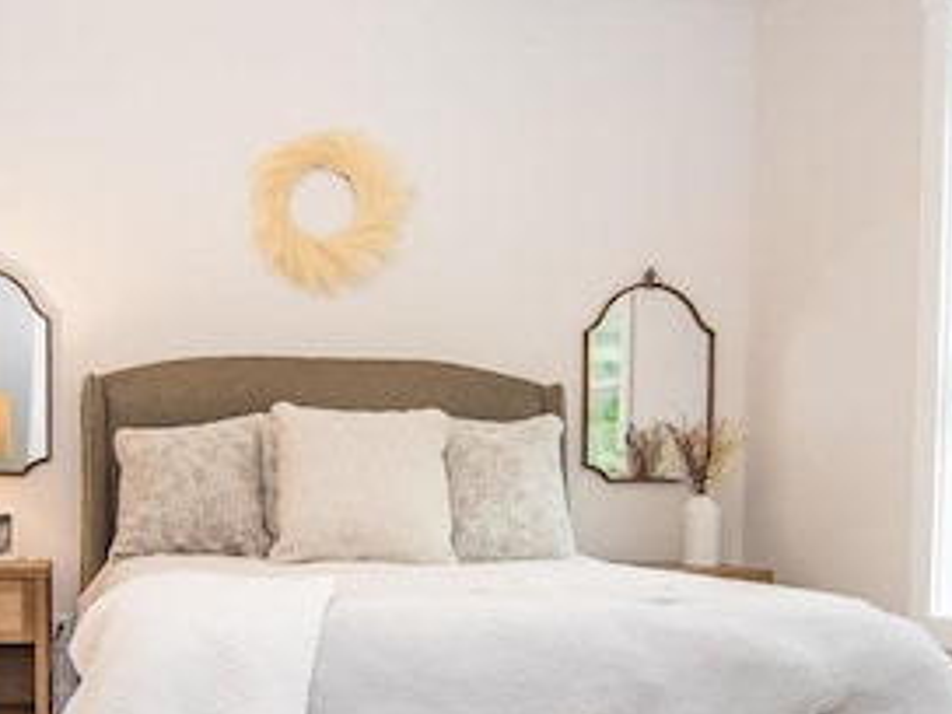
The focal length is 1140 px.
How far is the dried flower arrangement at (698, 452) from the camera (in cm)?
419.9
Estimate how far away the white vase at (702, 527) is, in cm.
402.7
